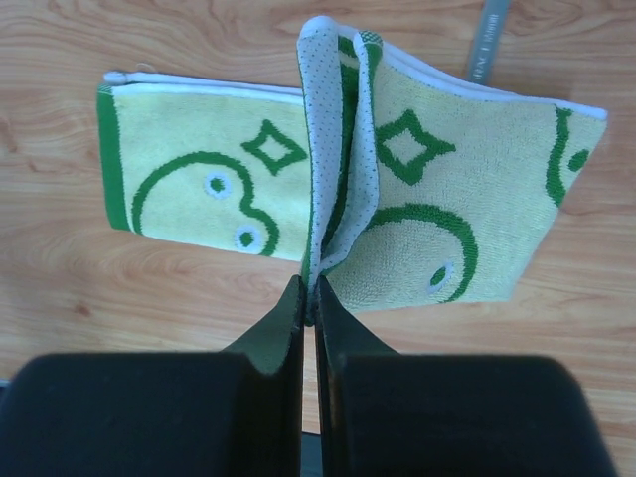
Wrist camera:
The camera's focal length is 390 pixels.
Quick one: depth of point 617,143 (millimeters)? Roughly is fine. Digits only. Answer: 226
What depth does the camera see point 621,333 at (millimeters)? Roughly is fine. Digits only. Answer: 275
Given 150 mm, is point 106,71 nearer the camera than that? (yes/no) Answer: No.
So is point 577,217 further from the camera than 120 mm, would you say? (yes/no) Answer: Yes.
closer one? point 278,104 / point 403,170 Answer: point 403,170
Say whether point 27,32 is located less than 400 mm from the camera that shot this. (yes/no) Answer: Yes.
